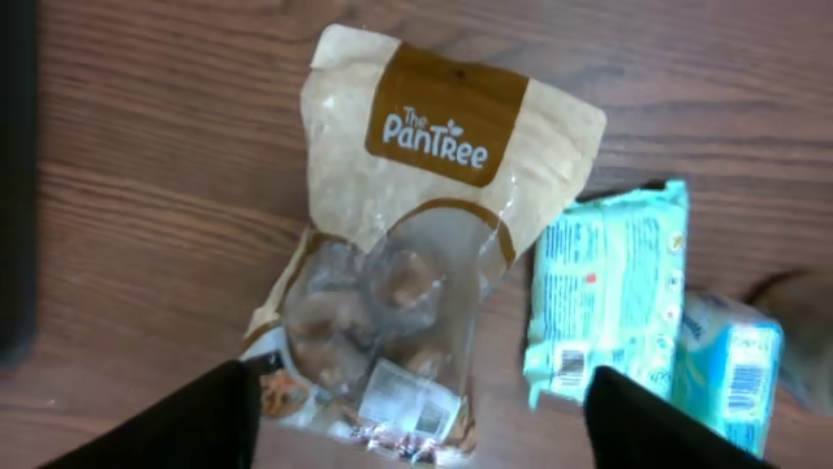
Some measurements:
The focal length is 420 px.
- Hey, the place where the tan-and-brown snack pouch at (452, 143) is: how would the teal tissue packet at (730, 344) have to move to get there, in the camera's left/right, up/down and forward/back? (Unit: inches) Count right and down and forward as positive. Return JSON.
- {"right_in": -5, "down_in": -4, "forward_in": 0}
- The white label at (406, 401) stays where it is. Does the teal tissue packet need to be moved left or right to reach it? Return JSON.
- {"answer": "left"}
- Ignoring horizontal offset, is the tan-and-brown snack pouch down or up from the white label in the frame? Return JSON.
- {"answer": "up"}
